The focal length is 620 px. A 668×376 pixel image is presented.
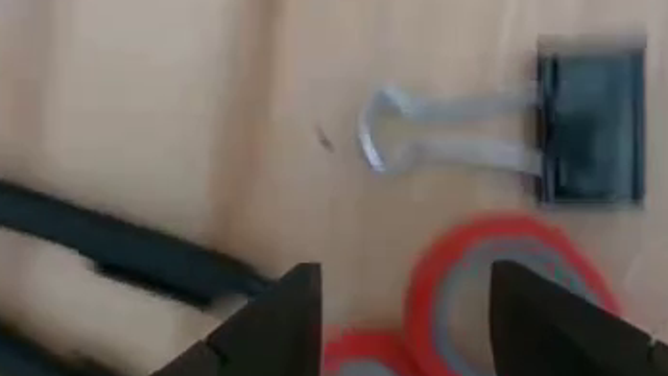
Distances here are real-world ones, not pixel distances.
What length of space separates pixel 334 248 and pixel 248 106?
0.036 metres

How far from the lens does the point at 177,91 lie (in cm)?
13.6

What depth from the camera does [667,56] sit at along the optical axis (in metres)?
0.129

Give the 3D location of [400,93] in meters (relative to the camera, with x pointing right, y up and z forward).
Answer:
(0.014, 0.020, 0.133)

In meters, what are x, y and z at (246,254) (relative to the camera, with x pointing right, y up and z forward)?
(-0.019, -0.015, 0.137)

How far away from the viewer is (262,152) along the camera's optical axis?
0.136 metres

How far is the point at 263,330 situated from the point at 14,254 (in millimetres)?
90

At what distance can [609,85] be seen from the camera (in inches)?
4.89

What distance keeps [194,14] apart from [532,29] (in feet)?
0.238

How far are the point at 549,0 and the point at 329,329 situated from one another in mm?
85

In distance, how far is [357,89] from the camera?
0.134 metres

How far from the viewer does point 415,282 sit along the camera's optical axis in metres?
0.134

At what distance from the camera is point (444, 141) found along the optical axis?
13.3 centimetres

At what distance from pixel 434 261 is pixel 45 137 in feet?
0.297

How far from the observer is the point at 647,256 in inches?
5.17

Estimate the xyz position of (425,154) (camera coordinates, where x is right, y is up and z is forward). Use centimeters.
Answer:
(2.0, 0.7, 13.3)

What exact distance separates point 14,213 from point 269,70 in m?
0.063

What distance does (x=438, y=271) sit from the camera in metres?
0.134
